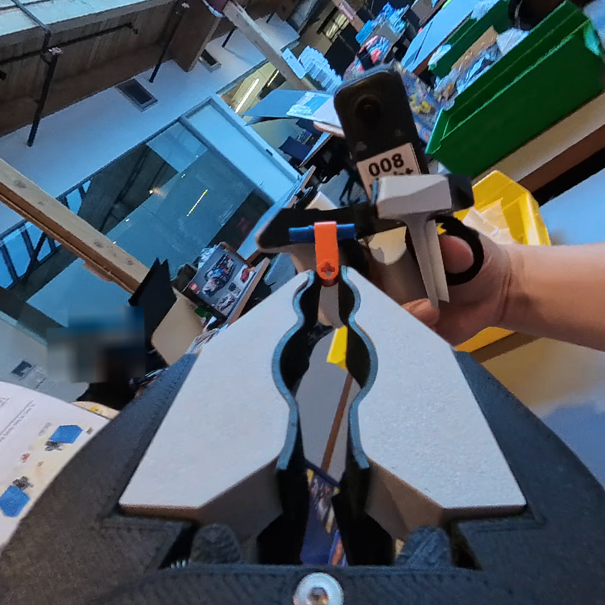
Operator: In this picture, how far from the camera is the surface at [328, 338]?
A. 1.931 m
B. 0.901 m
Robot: B
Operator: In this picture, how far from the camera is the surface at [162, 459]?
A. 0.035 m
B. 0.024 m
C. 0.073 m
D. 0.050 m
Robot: C
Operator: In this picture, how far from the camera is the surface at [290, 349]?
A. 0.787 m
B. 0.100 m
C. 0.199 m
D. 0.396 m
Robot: B
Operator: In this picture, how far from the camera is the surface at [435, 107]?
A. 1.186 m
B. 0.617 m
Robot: A
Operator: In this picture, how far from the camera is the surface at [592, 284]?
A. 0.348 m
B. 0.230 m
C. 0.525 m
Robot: B
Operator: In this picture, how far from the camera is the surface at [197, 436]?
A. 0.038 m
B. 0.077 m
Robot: B
